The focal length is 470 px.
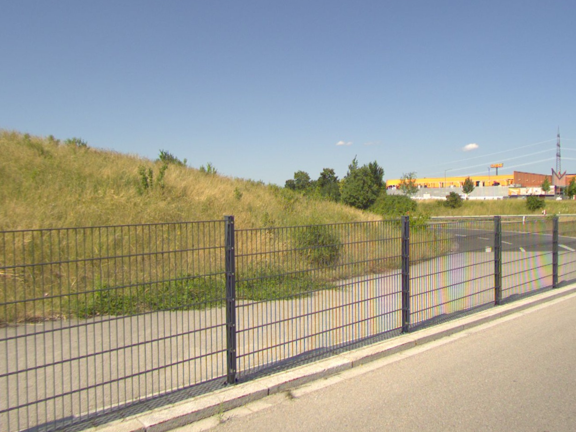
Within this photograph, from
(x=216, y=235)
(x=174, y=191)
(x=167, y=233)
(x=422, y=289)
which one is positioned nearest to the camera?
(x=422, y=289)

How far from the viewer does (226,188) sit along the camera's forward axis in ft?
70.2

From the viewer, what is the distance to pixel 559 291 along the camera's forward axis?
837 cm

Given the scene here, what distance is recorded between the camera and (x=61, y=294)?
29.3 ft

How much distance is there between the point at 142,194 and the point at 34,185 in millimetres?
3511

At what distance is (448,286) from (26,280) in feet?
29.2

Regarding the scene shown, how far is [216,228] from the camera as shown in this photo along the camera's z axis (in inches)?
621

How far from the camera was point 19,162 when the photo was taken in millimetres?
16888

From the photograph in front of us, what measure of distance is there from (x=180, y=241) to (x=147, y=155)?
16387mm

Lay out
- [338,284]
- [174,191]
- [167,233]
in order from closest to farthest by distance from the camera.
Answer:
[338,284], [167,233], [174,191]

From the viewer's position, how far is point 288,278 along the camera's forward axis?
35.6 ft

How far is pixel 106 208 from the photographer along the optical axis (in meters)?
14.4

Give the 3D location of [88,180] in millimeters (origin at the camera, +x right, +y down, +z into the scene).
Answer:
(-6975, -1196, 16179)

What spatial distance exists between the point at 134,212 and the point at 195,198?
4.08 meters

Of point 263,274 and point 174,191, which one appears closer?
point 263,274

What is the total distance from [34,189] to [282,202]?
10.5m

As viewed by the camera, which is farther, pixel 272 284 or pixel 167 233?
pixel 167 233

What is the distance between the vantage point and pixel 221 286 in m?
9.72

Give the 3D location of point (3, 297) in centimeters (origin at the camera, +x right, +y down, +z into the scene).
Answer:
(-464, 128, 752)

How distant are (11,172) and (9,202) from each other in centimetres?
251

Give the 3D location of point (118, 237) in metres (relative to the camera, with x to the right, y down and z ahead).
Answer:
(-4.52, 0.55, 12.32)

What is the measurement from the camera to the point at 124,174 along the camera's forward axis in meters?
19.1

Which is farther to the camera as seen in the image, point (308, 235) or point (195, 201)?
point (195, 201)
